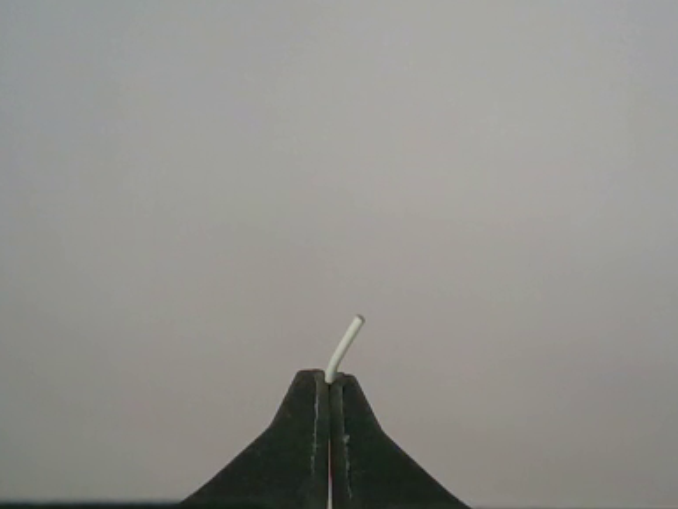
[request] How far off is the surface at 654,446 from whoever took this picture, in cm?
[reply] Looking through the camera, the surface at 654,446 is about 56.7 cm away.
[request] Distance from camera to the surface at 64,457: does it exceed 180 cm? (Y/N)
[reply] N
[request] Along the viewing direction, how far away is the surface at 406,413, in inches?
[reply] The camera sees the surface at 406,413 at a depth of 25.7 in.
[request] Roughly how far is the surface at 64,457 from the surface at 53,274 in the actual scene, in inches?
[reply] The distance of the surface at 64,457 from the surface at 53,274 is about 10.0 in.
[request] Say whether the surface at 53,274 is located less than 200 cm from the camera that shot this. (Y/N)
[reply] Y
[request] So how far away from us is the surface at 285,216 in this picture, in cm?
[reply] The distance from the camera to the surface at 285,216 is 64.8 cm.
